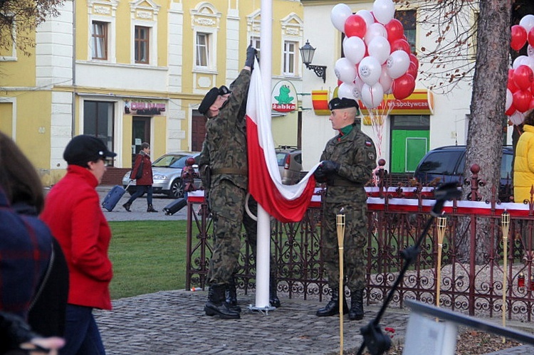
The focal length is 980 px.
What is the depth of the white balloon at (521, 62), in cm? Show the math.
Opposite edges: (512, 67), (528, 61)
Physical size ~ 30.1 cm
Apparent size = sqrt((528 - 512)**2 + (67 - 61)**2) = 17 px
Distance = focal length * physical size / apparent size = 980 * 30.1 / 17 = 1735.2 cm
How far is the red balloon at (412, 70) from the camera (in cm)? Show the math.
Opposite edges: (411, 61), (416, 78)
Physical size ~ 36.9 cm
Apparent size = sqrt((416 - 411)**2 + (78 - 61)**2) = 18 px
Distance = focal length * physical size / apparent size = 980 * 36.9 / 18 = 2009.0 cm
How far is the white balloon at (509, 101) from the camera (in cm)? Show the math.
Opposite edges: (507, 88), (506, 111)
Physical size ~ 38.4 cm
Apparent size = sqrt((507 - 506)**2 + (111 - 88)**2) = 23 px
Distance = focal length * physical size / apparent size = 980 * 38.4 / 23 = 1636.2 cm
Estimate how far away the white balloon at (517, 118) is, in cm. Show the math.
Opposite edges: (508, 118), (524, 118)
Physical size ~ 28.2 cm
Apparent size = 524 - 508 = 16 px
Distance = focal length * physical size / apparent size = 980 * 28.2 / 16 = 1727.2 cm
